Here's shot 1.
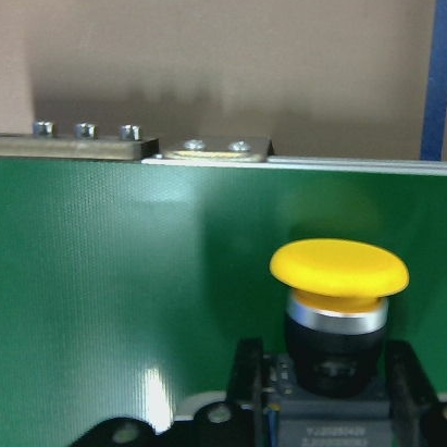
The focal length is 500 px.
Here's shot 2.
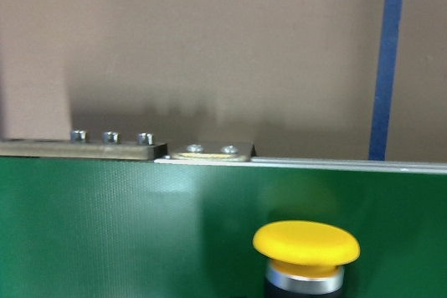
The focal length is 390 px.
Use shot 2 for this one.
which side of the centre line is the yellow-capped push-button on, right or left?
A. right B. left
A. right
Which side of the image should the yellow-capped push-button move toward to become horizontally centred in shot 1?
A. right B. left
B. left
